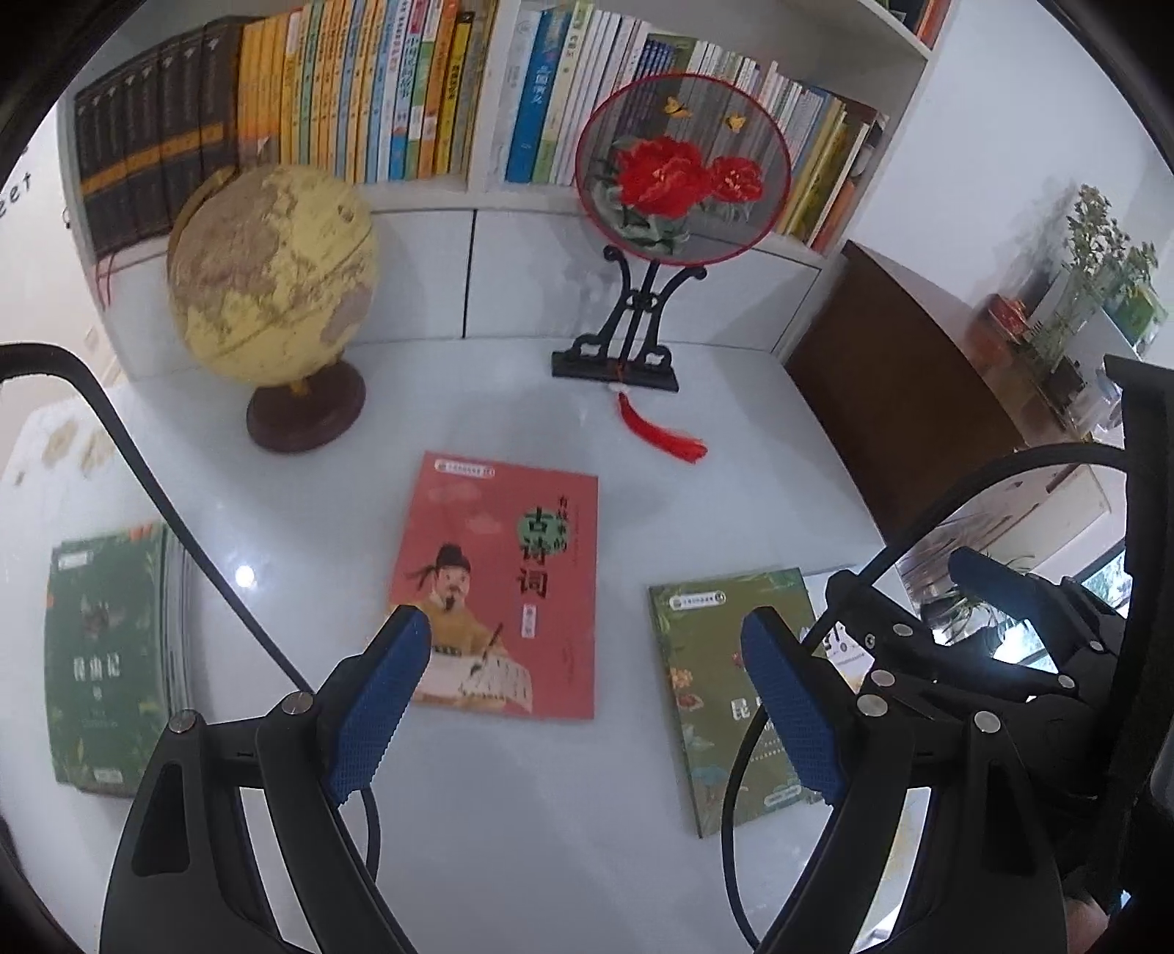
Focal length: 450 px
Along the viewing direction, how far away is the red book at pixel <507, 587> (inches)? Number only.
14
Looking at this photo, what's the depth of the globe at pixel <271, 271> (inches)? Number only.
9
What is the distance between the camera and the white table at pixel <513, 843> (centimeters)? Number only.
24
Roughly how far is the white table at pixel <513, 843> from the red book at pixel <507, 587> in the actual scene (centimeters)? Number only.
20
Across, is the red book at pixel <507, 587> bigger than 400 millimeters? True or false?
False
